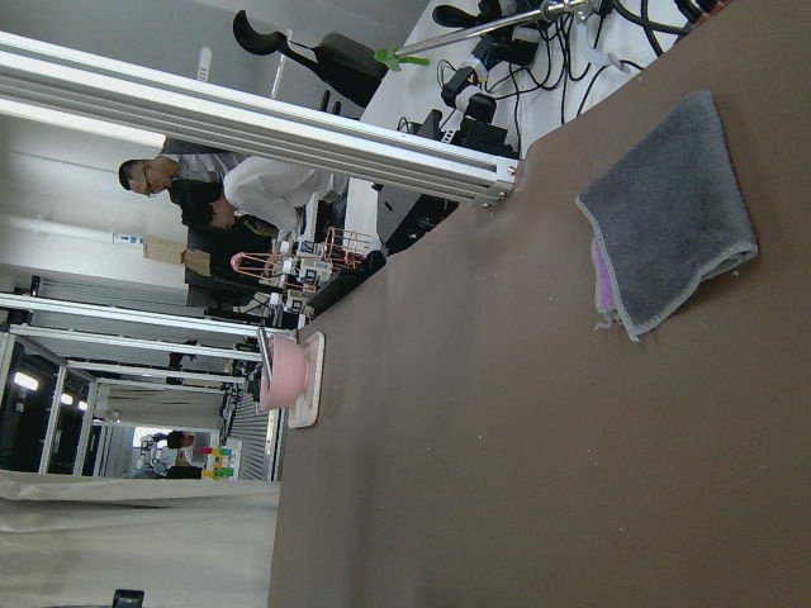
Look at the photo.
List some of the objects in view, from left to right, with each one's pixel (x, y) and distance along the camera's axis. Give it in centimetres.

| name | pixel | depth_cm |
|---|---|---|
| white curtain | [65, 540] | 190.2 |
| pink pot | [287, 381] | 141.7 |
| white tray | [303, 413] | 144.5 |
| copper wire basket | [346, 250] | 150.0 |
| gray cloth | [670, 217] | 38.0 |

